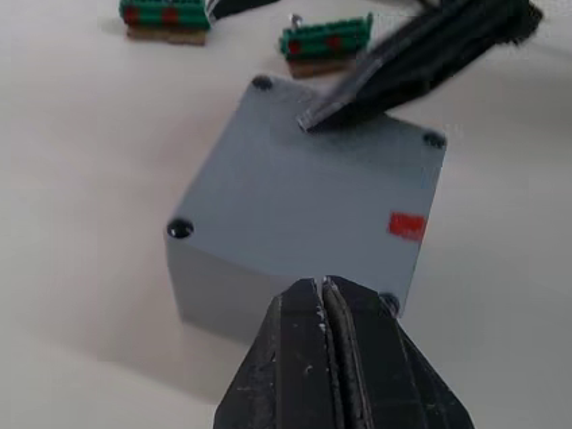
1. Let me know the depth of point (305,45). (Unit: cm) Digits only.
26.6
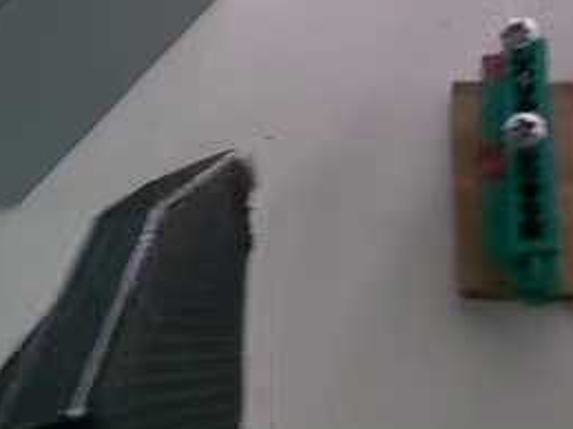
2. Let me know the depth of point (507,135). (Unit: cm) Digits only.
12.9
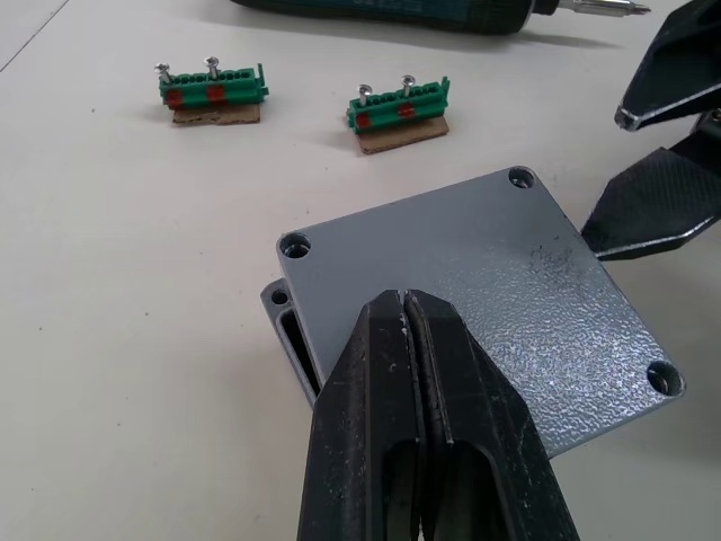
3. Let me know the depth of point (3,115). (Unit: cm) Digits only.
19.9
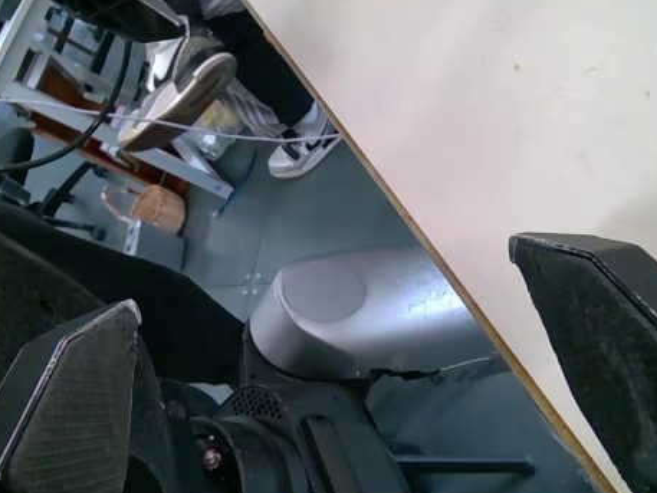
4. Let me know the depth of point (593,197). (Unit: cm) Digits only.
14.2
